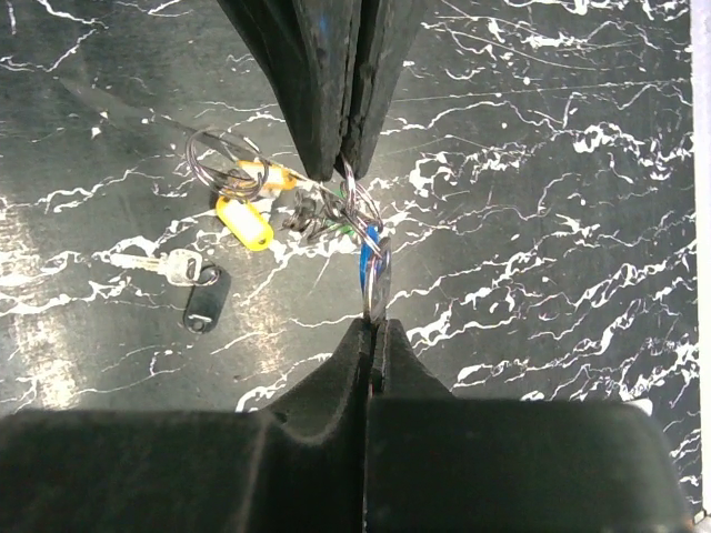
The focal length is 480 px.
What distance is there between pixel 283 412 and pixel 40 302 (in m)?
0.288

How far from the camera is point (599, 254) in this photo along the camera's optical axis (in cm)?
48.9

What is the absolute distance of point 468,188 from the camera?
414mm

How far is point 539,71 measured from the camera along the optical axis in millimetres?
431

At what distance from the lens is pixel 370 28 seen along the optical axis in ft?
0.326

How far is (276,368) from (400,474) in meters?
0.345

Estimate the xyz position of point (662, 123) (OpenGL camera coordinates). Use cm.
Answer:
(34.4, 16.0, -50.6)

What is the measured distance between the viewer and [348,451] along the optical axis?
5.6 cm

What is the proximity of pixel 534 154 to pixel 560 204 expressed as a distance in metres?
0.059

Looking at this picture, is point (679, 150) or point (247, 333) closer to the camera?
point (247, 333)

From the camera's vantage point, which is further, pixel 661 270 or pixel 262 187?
pixel 661 270

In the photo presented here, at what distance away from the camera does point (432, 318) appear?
41.5cm

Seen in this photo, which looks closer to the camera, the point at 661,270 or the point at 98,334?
the point at 98,334

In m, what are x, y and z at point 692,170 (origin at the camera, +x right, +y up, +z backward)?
(0.403, 0.115, -0.537)

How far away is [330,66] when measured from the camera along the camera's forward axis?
10.0 cm

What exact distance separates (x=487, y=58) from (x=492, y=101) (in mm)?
36

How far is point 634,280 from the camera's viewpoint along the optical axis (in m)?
0.516

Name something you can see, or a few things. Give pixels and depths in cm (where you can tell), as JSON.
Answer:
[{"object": "silver key", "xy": [169, 265], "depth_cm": 32.9}, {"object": "yellow-headed key", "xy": [243, 225], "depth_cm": 33.3}, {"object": "small black tag", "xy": [202, 298], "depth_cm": 33.8}, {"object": "blue-headed key", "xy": [366, 257], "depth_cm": 13.9}, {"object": "keyring", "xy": [208, 159]}]
